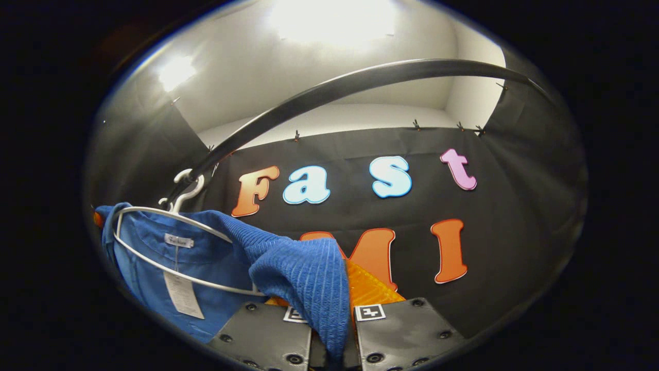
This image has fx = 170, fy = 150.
Prompt: Is the black rail seen at (x=334, y=93) nearer to the camera than pixel (x=215, y=169), or the other way round?
Response: The black rail seen at (x=334, y=93).

Prompt: How far from the camera would you say pixel (x=298, y=88) is?
Response: Around 154.3 centimeters.

Prompt: What's the camera depth reading for pixel (x=213, y=120)?
Response: Around 180.9 centimeters.

Prompt: How far is pixel (x=419, y=250) from me, looking through this camera?
Response: Around 48.9 centimeters.

Prompt: What depth does the camera see pixel (x=322, y=153) at?
Response: Around 87.8 centimeters.

Prompt: What depth would a depth sensor at the camera report for pixel (x=282, y=68)?
Response: Around 126.8 centimeters.

Prompt: Check: pixel (x=427, y=164) nearer than 50 centimeters to camera?
Response: No.

Prompt: Please determine how far apart pixel (x=322, y=153) and the black rail seen at (x=334, y=93) are.
Response: Around 78.0 centimeters.

